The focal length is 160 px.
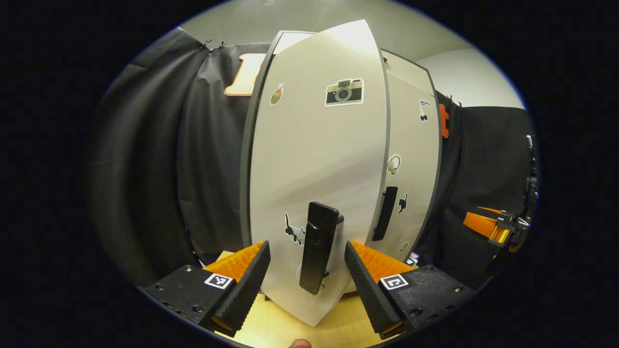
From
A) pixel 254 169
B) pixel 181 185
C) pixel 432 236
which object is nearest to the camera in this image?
pixel 254 169

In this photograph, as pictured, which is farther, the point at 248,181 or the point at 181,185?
the point at 181,185

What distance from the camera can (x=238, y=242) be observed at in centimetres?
65.0

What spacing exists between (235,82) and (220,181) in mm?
528

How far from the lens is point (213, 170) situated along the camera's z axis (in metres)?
0.578

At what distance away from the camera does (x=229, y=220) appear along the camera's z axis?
625 millimetres

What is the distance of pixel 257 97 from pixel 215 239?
753mm

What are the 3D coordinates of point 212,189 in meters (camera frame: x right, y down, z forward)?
(-0.435, 0.064, 0.587)

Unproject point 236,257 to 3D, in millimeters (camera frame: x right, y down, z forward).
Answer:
(-57, 71, 95)

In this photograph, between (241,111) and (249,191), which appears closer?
(249,191)

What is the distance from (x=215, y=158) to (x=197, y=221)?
1.165 feet

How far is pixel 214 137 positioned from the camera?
1.825 ft

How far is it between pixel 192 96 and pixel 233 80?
0.705 feet

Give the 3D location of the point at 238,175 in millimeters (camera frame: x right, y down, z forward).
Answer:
(-302, -4, 606)

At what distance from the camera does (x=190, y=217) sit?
0.548 m

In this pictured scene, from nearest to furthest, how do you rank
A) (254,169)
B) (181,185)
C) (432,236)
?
(254,169) → (181,185) → (432,236)

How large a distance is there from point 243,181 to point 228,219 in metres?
0.458

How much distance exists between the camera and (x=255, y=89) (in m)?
0.274

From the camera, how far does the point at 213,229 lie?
613 mm

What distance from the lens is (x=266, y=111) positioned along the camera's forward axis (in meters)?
0.254

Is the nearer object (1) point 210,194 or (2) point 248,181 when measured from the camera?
(2) point 248,181

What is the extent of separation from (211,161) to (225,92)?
365mm

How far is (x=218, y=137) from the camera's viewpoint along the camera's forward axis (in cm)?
56.2
